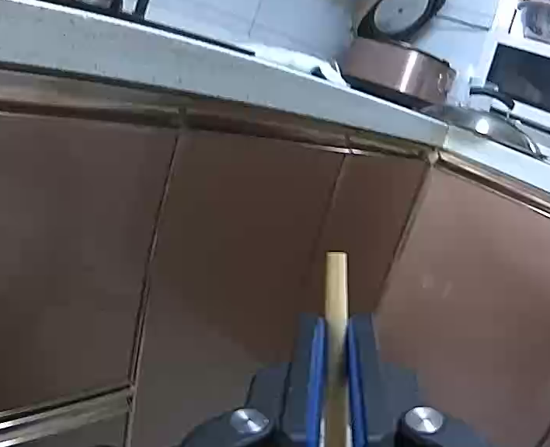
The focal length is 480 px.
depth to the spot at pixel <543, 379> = 29.5 inches.
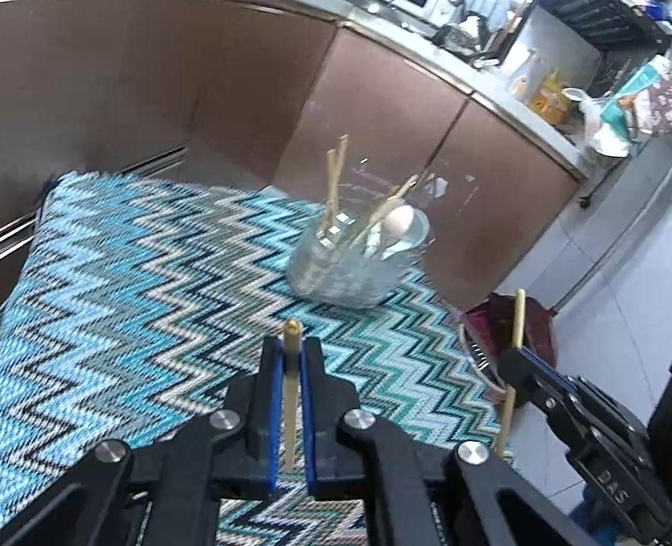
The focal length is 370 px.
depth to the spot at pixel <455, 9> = 45.6 inches.
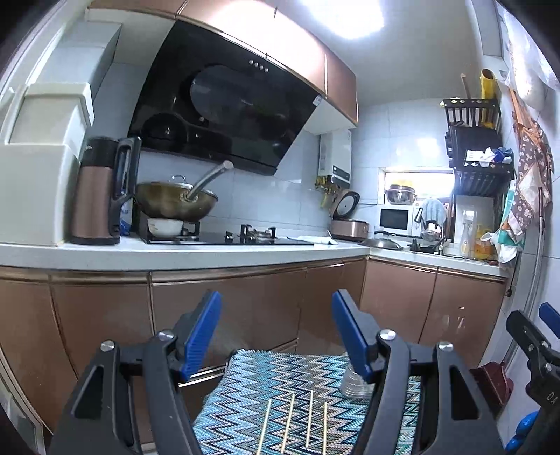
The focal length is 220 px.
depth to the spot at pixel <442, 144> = 49.5 inches.
